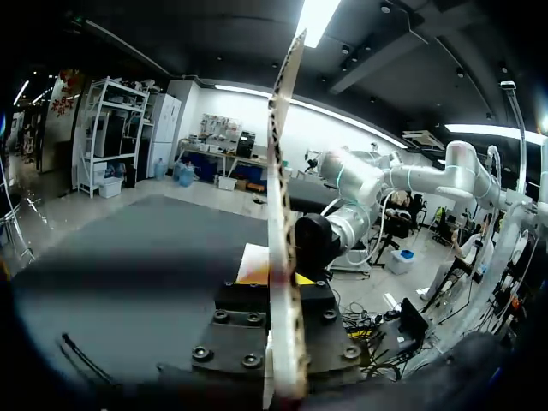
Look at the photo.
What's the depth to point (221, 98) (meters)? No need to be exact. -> Approx. 4.39 meters
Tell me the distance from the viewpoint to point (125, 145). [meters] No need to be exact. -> Approx. 2.37 meters
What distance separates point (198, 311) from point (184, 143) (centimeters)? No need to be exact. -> Approx. 471 centimeters
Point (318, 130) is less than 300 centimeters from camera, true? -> Nope
